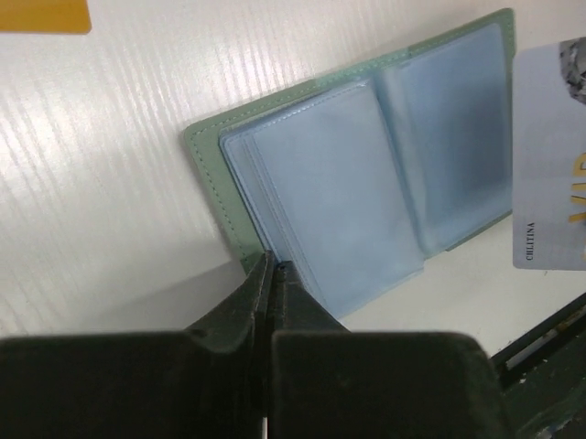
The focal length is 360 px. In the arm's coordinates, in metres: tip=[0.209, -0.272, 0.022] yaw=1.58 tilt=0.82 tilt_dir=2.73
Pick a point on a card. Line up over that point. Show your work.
Card: pixel (548, 72)
Spot straight below the gripper: (272, 263)
Gap right in the image ≈ 0.071 m
Gap up in the image ≈ 0.071 m
Image right, in the arm's axes = (cos(yaw), sin(yaw)) = (cos(1.58), sin(1.58)) = (-0.009, 1.000)
Image up, in the arm's axes = (-sin(yaw), cos(yaw)) = (-1.000, -0.009)
Move = gap right × image right + gap up × image up = 0.071 × (-0.009, 1.000) + 0.071 × (-1.000, -0.009) = (-0.072, 0.070) m
Target = tip + move = (0.209, -0.272) + (-0.072, 0.070) = (0.137, -0.202) m
Length of the move = √((-0.072)² + 0.070²) = 0.100 m
Lined up before moving (within 0.02 m)? 0.100 ≥ 0.02, so no
